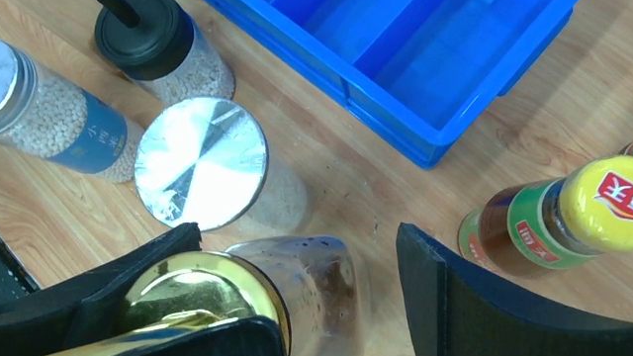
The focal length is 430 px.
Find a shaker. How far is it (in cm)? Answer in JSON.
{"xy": [1, 97], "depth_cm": 23.7}
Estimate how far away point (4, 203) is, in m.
0.397
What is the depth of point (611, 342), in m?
0.043
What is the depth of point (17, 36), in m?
0.437
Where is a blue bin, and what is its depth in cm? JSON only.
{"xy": [414, 25], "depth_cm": 34.7}
